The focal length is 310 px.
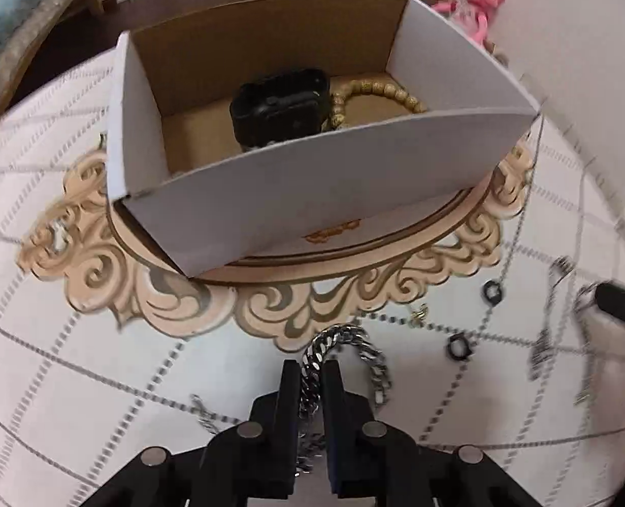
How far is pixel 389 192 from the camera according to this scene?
0.139 meters

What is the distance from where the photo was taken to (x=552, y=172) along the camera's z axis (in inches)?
7.72

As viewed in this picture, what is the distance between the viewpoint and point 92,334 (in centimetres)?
12.2

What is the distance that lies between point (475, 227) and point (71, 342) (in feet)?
0.750

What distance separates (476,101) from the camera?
0.480 feet

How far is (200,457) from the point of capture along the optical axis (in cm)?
6.6

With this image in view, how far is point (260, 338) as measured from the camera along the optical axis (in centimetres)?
13.0

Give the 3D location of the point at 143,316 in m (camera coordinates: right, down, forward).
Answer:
(-0.079, 0.028, 0.128)

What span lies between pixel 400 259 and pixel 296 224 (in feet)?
0.181

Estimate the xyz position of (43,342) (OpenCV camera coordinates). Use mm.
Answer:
(-145, 43, 116)

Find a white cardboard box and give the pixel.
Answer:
[305, 182]

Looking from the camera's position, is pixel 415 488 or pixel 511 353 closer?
pixel 415 488

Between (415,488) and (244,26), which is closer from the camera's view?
(415,488)

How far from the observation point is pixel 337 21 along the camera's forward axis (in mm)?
156

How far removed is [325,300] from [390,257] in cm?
3.9

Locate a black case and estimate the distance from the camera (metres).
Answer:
[280,108], 0.140 metres

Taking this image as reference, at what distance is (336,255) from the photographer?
14.8 centimetres

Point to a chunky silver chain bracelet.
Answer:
(361, 347)

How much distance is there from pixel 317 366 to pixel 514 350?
4.25 inches

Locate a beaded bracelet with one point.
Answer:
(387, 93)

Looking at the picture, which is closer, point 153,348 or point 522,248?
point 153,348
